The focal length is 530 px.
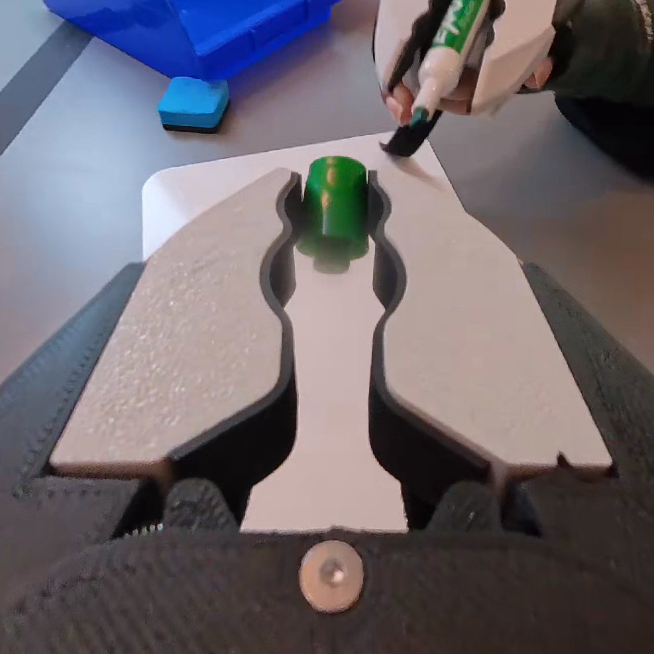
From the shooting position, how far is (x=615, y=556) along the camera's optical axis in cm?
6.1

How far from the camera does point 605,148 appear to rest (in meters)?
0.40

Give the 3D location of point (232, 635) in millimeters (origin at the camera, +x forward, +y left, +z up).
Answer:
(53, 8, -25)

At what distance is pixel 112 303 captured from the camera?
0.288ft

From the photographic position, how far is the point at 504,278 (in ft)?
0.30

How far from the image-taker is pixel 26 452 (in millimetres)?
70

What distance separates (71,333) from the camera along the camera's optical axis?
0.08 metres

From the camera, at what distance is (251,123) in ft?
1.43

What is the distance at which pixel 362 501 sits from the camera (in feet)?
0.94

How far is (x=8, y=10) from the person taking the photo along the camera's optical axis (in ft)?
1.78
